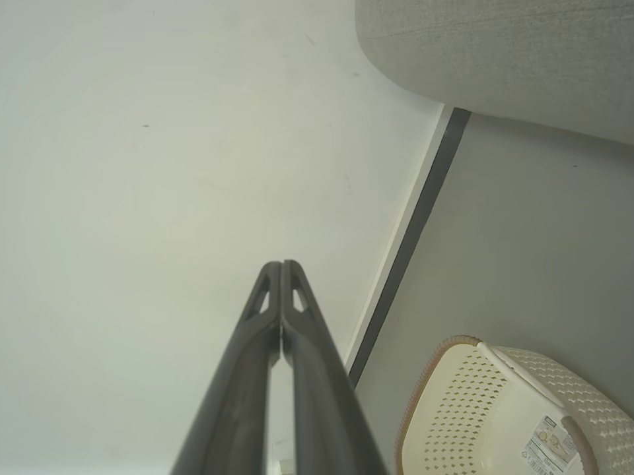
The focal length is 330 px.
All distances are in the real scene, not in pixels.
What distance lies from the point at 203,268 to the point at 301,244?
205 millimetres

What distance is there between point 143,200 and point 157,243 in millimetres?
83

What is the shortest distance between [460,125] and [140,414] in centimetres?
95.0

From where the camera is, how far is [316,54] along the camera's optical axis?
541 mm

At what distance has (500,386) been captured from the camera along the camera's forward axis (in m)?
0.486

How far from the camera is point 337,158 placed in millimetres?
619

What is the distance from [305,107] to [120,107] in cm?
29.4

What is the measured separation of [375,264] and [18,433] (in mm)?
924

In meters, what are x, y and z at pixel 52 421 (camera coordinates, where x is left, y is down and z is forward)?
(0.618, 0.430, 0.660)

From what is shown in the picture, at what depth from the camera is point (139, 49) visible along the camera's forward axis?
46.6 centimetres

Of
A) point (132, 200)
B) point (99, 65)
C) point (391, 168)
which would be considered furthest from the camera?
point (391, 168)

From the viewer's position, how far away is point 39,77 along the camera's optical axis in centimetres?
44.1

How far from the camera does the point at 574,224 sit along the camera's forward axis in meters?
0.432

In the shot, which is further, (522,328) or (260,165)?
(260,165)

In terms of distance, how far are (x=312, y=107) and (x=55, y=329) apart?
2.139ft

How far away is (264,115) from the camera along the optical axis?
553 mm

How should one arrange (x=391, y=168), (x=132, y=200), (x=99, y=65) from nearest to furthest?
(x=99, y=65) → (x=132, y=200) → (x=391, y=168)

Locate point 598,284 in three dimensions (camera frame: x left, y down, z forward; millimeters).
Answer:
(-338, 56, 398)

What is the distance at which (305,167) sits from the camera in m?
0.608

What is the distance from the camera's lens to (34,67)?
434 mm

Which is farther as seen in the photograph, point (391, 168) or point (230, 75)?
point (391, 168)

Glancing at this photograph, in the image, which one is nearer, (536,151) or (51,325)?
(536,151)

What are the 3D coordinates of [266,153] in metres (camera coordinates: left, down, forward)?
(0.090, -0.148, 0.577)
